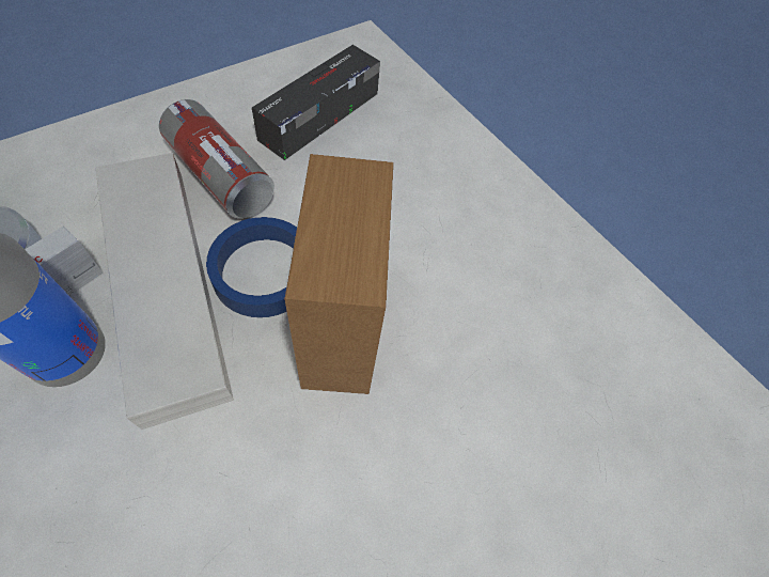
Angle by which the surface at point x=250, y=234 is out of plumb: 0°
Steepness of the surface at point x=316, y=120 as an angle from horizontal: 90°
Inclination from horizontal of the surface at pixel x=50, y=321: 90°
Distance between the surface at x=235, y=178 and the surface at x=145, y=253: 10 cm
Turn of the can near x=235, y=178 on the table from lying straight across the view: 49°
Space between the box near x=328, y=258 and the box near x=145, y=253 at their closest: 5 cm
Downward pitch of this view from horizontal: 59°
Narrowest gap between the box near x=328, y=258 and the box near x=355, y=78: 15 cm
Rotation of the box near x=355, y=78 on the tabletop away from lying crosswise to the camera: 50°
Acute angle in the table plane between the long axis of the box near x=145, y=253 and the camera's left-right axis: 69°
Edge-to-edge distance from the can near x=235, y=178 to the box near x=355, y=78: 3 cm
